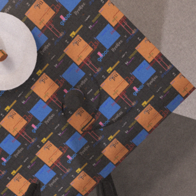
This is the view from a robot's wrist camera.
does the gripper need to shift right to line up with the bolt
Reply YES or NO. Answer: NO.
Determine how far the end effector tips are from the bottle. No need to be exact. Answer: Around 24 cm.
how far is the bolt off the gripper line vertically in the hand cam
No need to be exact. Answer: Up: 1 cm.
